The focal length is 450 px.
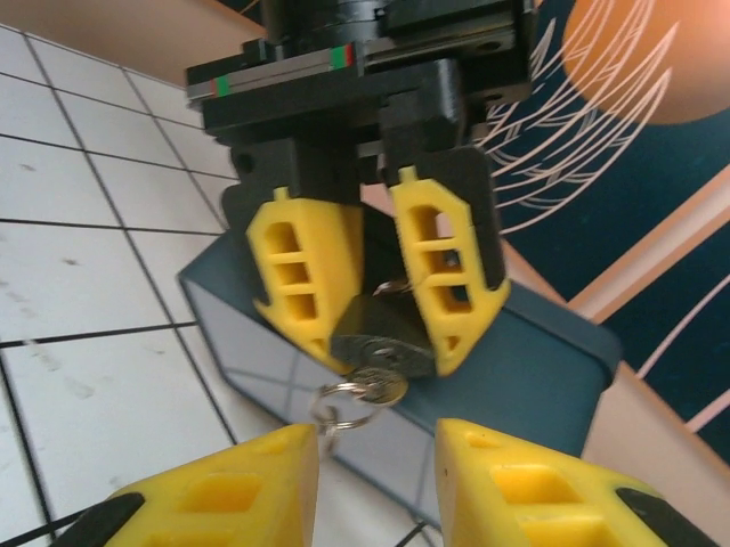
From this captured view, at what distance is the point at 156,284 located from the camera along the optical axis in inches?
13.02

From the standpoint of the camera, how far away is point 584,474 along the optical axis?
0.216 ft

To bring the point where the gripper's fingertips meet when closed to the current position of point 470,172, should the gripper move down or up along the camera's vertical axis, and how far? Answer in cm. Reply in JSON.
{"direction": "up", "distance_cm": 6.0}

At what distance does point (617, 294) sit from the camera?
0.54 meters

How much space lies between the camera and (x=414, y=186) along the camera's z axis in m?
0.11

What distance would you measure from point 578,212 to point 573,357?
1.484 feet

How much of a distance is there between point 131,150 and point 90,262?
0.572 ft

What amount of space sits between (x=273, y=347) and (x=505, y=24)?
0.445 feet

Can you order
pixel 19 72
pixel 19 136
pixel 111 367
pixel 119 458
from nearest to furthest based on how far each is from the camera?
1. pixel 119 458
2. pixel 111 367
3. pixel 19 136
4. pixel 19 72

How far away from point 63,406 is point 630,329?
1.836 feet

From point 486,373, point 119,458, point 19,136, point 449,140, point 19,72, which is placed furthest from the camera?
point 19,72

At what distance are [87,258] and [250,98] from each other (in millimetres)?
250

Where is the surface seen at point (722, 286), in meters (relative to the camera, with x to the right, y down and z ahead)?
(0.387, 0.009, 0.482)

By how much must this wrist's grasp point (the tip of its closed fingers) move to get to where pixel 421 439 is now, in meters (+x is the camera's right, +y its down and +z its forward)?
(0.018, 0.023, 0.066)

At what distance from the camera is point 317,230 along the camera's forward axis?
0.13 m

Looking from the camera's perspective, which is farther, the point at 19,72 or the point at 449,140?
the point at 19,72

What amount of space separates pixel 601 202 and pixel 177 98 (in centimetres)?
55.5

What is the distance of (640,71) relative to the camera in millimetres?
524

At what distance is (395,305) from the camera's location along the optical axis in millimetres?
148

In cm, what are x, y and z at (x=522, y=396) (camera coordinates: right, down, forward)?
(5.6, 4.2, 16.0)

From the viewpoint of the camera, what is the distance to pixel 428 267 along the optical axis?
0.12 m

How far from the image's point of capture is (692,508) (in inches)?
19.54

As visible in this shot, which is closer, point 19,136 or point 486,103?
point 486,103

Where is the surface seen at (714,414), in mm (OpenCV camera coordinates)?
(382, 149, 487)

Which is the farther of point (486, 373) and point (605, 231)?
point (605, 231)

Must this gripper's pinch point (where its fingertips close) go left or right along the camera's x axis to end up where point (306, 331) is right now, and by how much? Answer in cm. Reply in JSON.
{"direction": "left", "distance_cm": 2.1}

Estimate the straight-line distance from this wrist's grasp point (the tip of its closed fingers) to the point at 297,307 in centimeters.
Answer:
6.1
